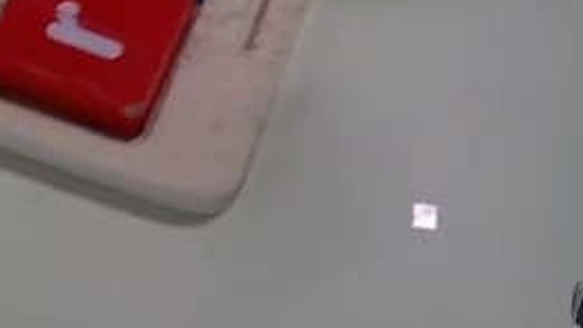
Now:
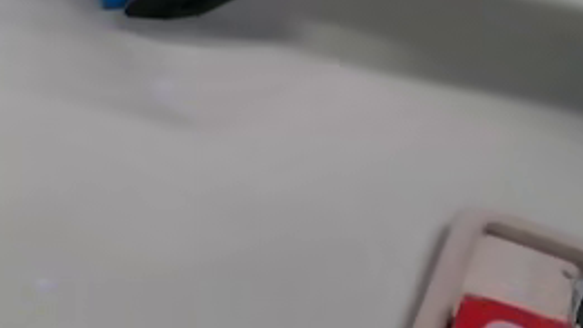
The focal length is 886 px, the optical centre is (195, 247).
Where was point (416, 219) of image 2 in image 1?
out of view
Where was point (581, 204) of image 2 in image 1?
out of view
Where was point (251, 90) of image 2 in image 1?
out of view
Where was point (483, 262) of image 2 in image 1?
out of view
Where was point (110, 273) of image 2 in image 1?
out of view
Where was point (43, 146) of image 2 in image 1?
out of view
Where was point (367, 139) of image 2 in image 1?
out of view
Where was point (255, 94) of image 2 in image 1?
out of view
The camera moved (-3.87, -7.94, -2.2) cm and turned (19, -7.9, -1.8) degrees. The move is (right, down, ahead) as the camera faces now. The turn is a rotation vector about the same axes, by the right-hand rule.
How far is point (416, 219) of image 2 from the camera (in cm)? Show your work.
In image 1: out of view, so can't triangulate
Depth ≈ 26.6 cm
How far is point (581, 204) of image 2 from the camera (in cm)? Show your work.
In image 1: out of view, so can't triangulate
Depth ≈ 27.2 cm
